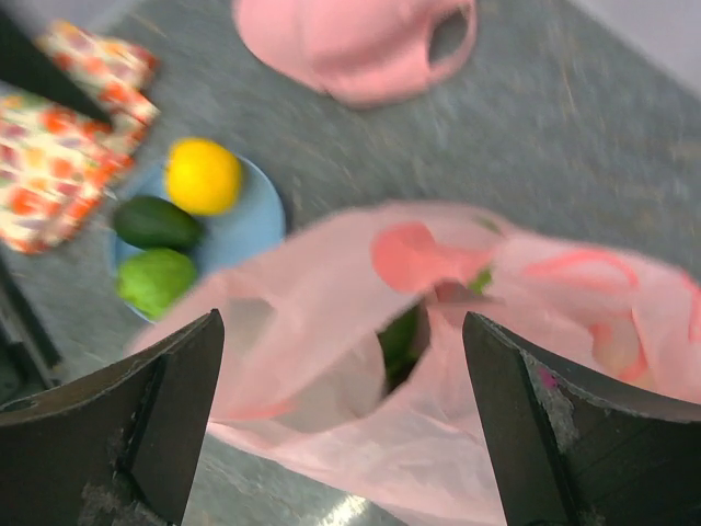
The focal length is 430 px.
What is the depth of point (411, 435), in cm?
22.9
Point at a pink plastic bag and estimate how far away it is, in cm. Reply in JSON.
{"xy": [300, 402], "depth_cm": 23.0}
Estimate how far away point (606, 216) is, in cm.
42.9
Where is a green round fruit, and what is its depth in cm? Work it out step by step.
Position in the image: (154, 276)
Edge pixels: (128, 303), (177, 253)
Span in pixels = sqrt((177 - 128)^2 + (303 - 253)^2) = 70 px
Actual span: about 6.5 cm
Distance = focal length * actual span / span in pixels = 430 * 6.5 / 70 = 39.9 cm
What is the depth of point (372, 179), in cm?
47.1
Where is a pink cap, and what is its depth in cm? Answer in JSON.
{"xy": [358, 52], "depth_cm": 44.2}
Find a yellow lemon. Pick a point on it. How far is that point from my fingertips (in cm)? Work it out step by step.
Where the fingertips would meet: at (343, 324), depth: about 14.9 cm
Yellow lemon: at (203, 172), depth: about 41.7 cm
Ahead = object depth - fingertip depth = 41.7 - 14.9 = 26.8 cm
Right of the fingertips: about -14.0 cm
Down from the fingertips: about -11.0 cm
Distance = sqrt(ahead^2 + right^2 + down^2) = sqrt(26.8^2 + (-14.0)^2 + (-11.0)^2) = 32.2 cm
